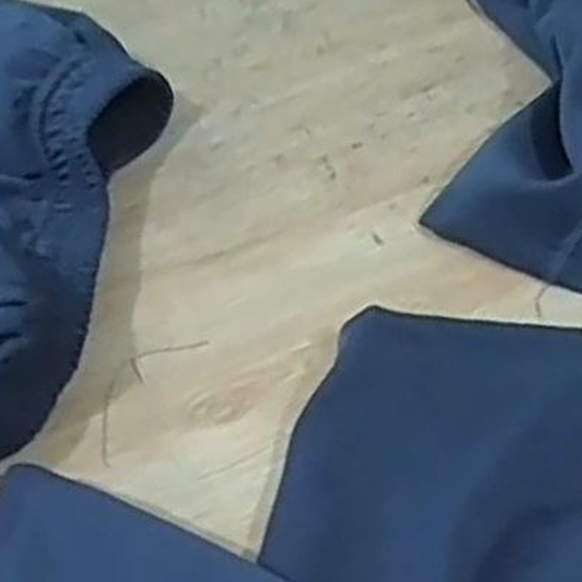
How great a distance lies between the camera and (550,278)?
455 mm

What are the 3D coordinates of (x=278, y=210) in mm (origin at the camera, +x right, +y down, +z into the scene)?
(-6, -39, 495)

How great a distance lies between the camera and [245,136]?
0.525 metres

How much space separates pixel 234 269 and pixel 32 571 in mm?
169

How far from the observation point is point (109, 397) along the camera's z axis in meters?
0.432

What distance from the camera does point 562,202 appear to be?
1.473ft

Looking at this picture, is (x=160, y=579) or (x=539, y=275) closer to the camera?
(x=160, y=579)

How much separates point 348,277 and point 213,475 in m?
0.117

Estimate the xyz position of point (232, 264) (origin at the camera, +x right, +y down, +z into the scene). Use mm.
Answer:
(-27, -12, 476)

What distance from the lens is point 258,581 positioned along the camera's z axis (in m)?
0.346

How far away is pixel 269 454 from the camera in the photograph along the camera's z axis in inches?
16.19

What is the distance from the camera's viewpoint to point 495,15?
0.570 meters

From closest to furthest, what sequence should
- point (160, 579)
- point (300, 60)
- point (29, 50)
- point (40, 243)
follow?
point (160, 579), point (40, 243), point (29, 50), point (300, 60)

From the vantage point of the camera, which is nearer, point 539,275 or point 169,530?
point 169,530

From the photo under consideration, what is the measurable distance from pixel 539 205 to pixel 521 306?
0.046 metres

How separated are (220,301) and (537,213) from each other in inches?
5.88

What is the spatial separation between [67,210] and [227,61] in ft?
0.462

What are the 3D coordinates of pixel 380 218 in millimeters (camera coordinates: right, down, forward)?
(43, -35, 488)

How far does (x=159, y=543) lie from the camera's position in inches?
14.12

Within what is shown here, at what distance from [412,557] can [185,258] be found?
7.37 inches

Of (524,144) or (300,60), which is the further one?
(300,60)

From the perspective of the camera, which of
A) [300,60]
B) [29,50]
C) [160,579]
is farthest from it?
[300,60]

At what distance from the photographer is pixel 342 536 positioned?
36.8cm
